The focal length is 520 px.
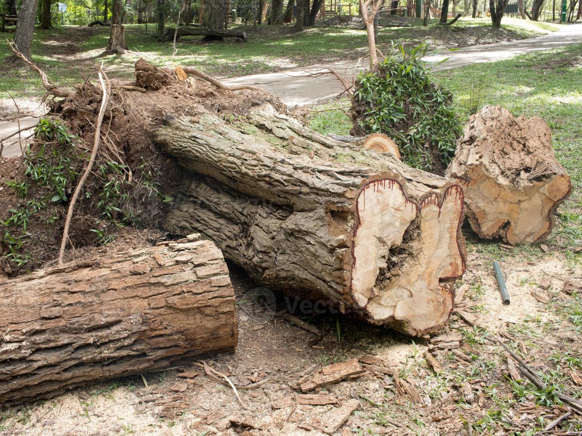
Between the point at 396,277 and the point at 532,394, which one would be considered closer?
the point at 532,394

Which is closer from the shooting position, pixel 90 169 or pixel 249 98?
pixel 90 169

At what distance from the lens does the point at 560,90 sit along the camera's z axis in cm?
1071

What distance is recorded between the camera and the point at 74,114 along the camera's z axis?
506 cm

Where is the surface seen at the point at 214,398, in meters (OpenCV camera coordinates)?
(-0.48, 1.13, 3.27)

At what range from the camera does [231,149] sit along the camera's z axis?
4541 millimetres

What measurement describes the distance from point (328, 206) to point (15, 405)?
7.54 feet

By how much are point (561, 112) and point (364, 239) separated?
7.11 metres

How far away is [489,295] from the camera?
432 cm

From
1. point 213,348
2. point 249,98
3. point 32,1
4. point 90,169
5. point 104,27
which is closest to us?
point 213,348

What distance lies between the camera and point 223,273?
11.3ft

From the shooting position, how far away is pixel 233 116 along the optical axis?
5314 mm

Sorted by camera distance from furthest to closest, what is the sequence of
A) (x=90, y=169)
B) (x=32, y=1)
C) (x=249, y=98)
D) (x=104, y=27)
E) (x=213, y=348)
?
(x=104, y=27) → (x=32, y=1) → (x=249, y=98) → (x=90, y=169) → (x=213, y=348)

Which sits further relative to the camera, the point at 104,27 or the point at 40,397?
the point at 104,27

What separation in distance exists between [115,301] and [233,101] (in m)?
3.11

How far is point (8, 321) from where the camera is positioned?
312cm

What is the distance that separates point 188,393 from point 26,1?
44.0 feet

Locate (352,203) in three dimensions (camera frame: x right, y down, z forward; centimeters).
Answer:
(39, -9, 337)

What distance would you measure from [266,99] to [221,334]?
324 cm

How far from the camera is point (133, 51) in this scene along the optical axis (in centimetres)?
1788

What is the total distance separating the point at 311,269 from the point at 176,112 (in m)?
2.57

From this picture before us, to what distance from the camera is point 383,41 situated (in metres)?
20.8

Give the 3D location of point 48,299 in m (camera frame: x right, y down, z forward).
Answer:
(-1.51, 0.51, 3.25)
